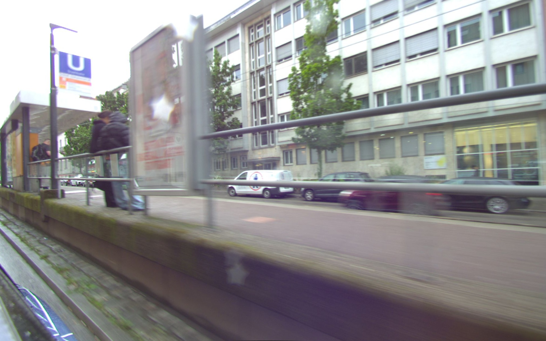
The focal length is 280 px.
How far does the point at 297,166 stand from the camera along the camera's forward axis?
78.4 inches

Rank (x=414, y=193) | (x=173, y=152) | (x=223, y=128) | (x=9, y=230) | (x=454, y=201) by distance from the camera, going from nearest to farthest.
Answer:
(x=223, y=128) < (x=173, y=152) < (x=9, y=230) < (x=454, y=201) < (x=414, y=193)

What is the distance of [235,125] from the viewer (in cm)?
228

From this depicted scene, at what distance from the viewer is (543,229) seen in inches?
276

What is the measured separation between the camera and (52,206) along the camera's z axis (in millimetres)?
5624

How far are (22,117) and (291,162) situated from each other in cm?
1078

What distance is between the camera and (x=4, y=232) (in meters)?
7.13

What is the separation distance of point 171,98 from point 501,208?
497 inches

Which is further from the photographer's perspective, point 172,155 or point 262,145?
point 172,155

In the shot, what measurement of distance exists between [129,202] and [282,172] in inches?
132

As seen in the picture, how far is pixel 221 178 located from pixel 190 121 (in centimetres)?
82

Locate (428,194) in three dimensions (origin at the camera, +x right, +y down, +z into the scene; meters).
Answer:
(5.46, 0.82, 9.72)

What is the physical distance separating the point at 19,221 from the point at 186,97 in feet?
30.9

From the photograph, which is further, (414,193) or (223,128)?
(414,193)

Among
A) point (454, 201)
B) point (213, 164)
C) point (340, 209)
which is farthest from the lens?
point (340, 209)

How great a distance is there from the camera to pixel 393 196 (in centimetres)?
1041

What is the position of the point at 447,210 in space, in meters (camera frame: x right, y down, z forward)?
(5.87, 1.32, 9.32)

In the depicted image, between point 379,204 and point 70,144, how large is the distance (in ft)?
188

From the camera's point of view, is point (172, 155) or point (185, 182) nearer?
point (185, 182)

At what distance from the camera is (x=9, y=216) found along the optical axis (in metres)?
9.99

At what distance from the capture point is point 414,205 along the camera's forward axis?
10.0 metres

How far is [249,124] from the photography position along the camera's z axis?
2.12m

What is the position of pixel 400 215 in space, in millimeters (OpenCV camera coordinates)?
(4360, 1483, 9374)
